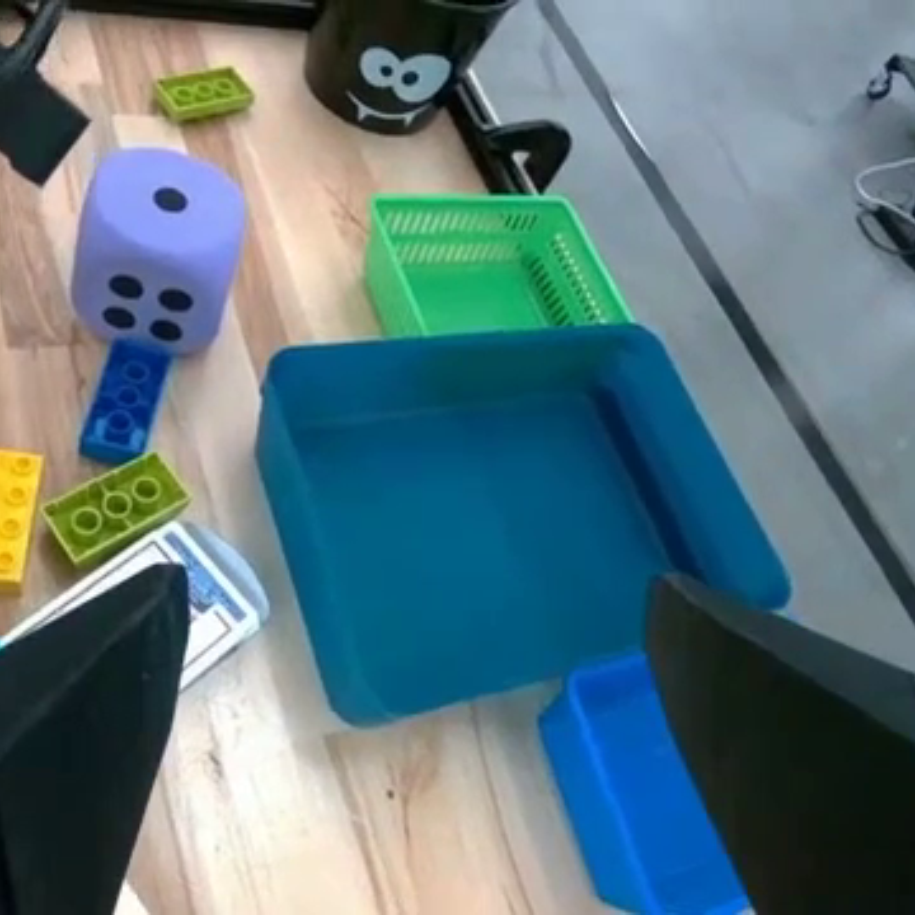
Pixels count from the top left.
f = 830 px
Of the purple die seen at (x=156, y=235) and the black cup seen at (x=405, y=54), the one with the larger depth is the black cup.
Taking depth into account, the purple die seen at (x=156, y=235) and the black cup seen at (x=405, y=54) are 26.6 cm apart.
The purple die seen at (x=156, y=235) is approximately 7.7 cm in width.
